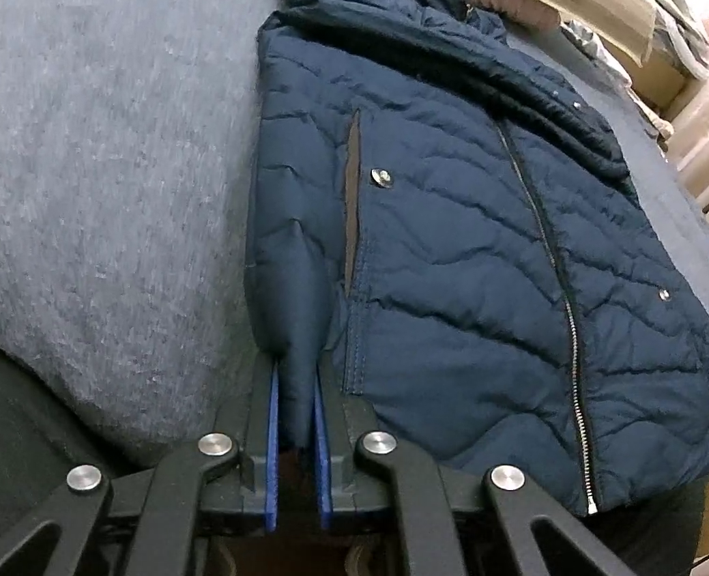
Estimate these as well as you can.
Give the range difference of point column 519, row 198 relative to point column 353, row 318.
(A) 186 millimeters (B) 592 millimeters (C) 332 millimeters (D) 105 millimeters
D

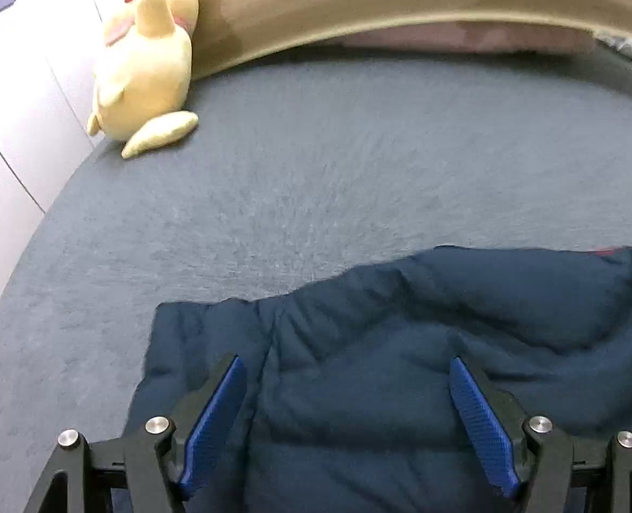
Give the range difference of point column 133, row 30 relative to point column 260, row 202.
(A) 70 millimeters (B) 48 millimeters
B

